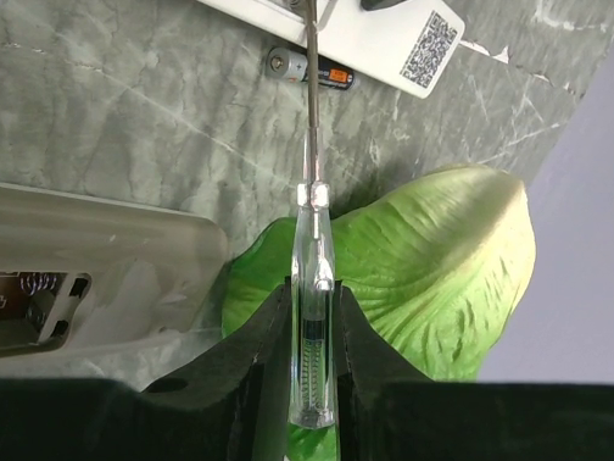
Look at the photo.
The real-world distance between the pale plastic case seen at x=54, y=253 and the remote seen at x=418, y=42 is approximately 141 millimeters.
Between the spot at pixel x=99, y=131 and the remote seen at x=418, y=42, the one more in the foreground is the spot at pixel x=99, y=131.
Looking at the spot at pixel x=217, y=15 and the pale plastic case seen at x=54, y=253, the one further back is the spot at pixel x=217, y=15.
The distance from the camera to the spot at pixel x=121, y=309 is 135 millimeters.
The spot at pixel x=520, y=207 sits 229 millimeters from the camera.
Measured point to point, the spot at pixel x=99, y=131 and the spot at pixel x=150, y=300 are 49 millimeters apart.
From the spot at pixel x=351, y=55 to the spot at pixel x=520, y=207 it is 127 millimeters.
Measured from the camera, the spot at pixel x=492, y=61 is 289 millimeters away.
